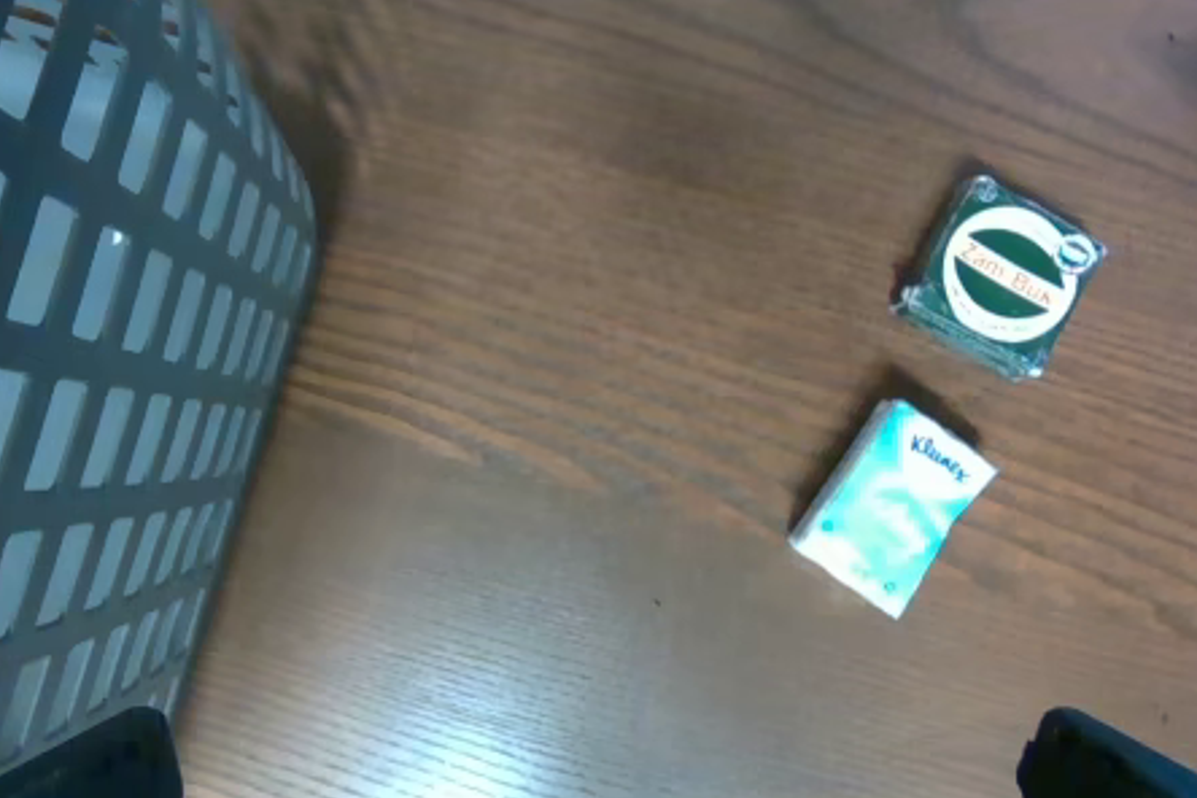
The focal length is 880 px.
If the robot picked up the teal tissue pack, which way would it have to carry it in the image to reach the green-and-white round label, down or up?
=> up
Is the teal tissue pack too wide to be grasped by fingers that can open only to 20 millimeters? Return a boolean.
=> true
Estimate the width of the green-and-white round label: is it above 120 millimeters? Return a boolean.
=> false
